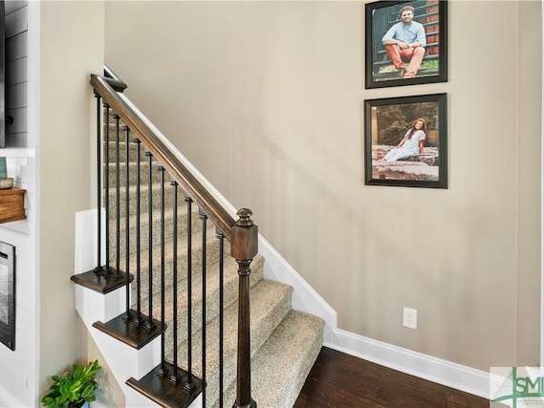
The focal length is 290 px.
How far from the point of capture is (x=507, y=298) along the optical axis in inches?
65.9

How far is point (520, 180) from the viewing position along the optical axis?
1555 millimetres

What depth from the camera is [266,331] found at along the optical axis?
77.4 inches

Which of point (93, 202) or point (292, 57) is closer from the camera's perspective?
point (93, 202)

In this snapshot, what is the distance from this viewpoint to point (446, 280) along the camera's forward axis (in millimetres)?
1835

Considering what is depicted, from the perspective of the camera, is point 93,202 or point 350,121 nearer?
point 93,202

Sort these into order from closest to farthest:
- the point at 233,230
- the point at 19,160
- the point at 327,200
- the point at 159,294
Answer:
the point at 233,230
the point at 19,160
the point at 159,294
the point at 327,200

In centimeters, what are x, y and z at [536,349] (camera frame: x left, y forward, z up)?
(-127, 135, -70)

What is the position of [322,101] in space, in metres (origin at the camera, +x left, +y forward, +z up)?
(-0.38, 2.16, 0.76)

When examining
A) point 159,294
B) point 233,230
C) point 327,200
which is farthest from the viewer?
point 327,200

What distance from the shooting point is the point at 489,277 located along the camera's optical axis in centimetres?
171

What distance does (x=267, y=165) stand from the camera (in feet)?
7.99

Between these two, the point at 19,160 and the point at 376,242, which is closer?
the point at 19,160

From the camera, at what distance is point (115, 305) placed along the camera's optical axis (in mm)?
1547

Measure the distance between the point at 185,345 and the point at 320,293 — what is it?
1.09m

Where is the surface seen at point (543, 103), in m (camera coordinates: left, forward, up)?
(-1.17, 1.22, 0.43)

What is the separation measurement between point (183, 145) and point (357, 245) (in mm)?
1875

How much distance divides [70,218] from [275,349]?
1.43 meters

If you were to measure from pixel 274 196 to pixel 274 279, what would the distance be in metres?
0.71

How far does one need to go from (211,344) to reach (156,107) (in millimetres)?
2360

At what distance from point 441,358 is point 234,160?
213 centimetres

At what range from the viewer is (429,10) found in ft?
5.78

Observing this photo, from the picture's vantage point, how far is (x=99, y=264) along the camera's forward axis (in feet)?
5.25
